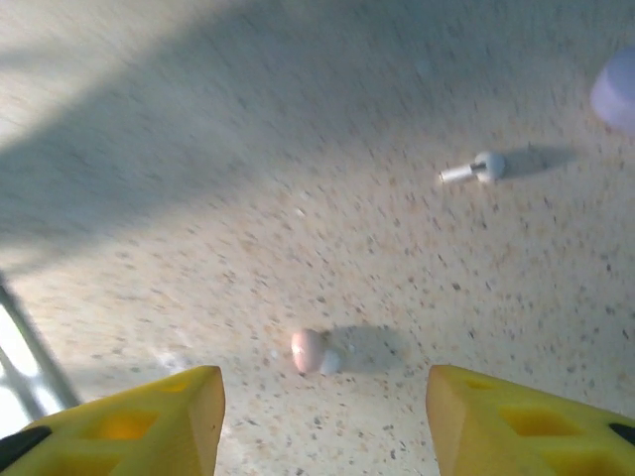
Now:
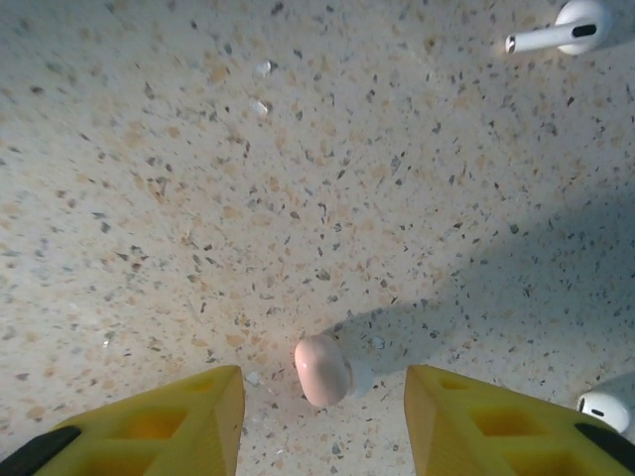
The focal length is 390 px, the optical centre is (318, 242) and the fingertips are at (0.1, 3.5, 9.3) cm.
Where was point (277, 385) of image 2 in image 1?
[286, 362]
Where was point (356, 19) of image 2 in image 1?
[352, 172]
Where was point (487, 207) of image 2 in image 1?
[433, 270]
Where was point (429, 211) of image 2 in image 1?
[390, 269]
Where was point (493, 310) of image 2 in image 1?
[441, 343]
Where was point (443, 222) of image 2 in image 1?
[400, 276]
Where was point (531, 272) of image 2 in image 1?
[474, 320]
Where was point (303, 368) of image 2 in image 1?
[303, 354]
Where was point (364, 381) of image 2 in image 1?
[341, 374]
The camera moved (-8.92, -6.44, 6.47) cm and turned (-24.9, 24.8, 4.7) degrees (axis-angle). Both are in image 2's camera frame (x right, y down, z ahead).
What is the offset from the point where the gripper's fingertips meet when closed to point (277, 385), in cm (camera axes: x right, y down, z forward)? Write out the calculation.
In image 1: (286, 362)
Lens distortion: small
With the camera's turn undone = (286, 362) rotated by (24.9, -24.8, -4.7) degrees = (105, 200)
Disparity in y = 200 - 385 = -185 px
Pixels from centre = 200 - 242 = -42 px
Depth = (focal length * move down - pixels from centre * move ahead) / disparity = (390 * (-6.44) - (-42) * 6.47) / (-185) = (-2511.6 - (-271.74)) / (-185) = -2239.86 / (-185) = 12.1 cm
Right of the camera = (x - centre x) * depth / focal length = (277 - 318) * 12.1 / 390 = -1.3 cm
Down from the camera = (y - centre y) * depth / focal length = (385 - 242) * 12.1 / 390 = 4.4 cm
Offset = (right, down, depth) - fingertips = (-1.3, 4.4, 12.1) - (0.1, 3.5, 9.3) = (-1.4, 0.9, 2.8) cm
Would closing now pinch that exact spot? no
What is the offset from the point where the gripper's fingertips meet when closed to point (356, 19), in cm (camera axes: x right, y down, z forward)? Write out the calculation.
In image 1: (352, 172)
Lens distortion: small
With the camera's turn undone = (352, 172) rotated by (24.9, -24.8, -4.7) degrees = (146, -43)
Disparity in x = 146 - 356 = -210 px
Pixels from centre = 146 - 318 = -172 px
Depth = (focal length * move right - pixels from centre * move ahead) / disparity = (390 * (-8.92) - (-172) * 6.47) / (-210) = (-3478.8 - (-1112.84)) / (-210) = -2365.96 / (-210) = 11.3 cm
Right of the camera = (x - centre x) * depth / focal length = (356 - 318) * 11.3 / 390 = 1.1 cm
Down from the camera = (y - centre y) * depth / focal length = (19 - 242) * 11.3 / 390 = -6.5 cm
Offset = (right, down, depth) - fingertips = (1.1, -6.5, 11.3) - (0.1, 3.5, 9.3) = (1.0, -10.0, 2.0) cm
Would closing now pinch that exact spot? no
